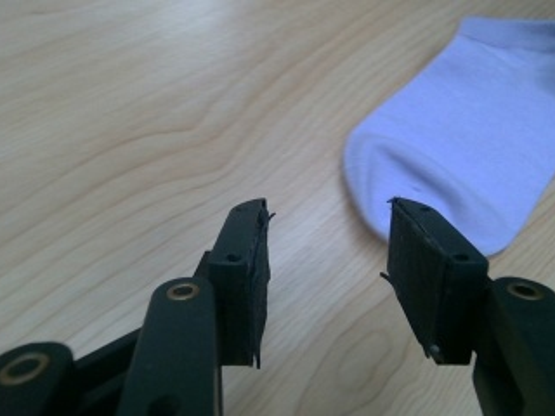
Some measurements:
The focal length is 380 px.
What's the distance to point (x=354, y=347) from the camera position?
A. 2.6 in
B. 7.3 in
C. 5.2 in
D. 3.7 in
C
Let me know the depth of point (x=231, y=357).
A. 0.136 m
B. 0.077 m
B
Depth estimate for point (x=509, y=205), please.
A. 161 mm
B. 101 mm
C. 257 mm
A
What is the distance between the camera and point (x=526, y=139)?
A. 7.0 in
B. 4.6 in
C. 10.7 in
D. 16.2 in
A
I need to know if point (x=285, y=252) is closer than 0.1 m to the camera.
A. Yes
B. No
B
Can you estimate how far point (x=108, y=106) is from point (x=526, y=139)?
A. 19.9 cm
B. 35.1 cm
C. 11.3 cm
A
